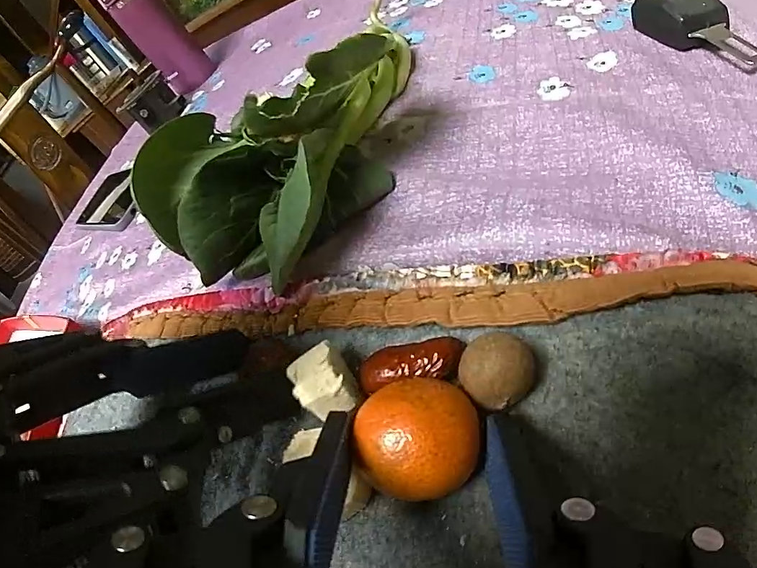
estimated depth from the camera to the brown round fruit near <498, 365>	117 millimeters
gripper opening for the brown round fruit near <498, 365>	21 millimeters
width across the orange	32 millimeters
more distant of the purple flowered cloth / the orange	The purple flowered cloth
